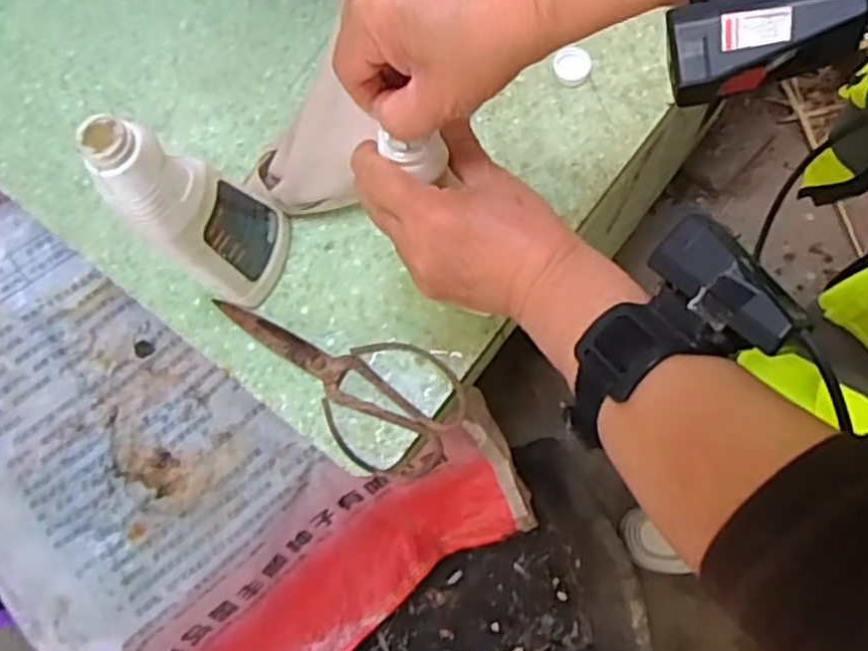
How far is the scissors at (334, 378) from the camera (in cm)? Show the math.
Edges: (213, 300), (445, 458)
Physical span across the line of sight ≈ 20.9 cm
Apparent span = sqrt((445 - 213)^2 + (458 - 300)^2) = 281 px
Focal length ≈ 740 px
Distance from the camera = focal length * physical span / apparent span = 740 * 20.9 / 281 = 55.0 cm
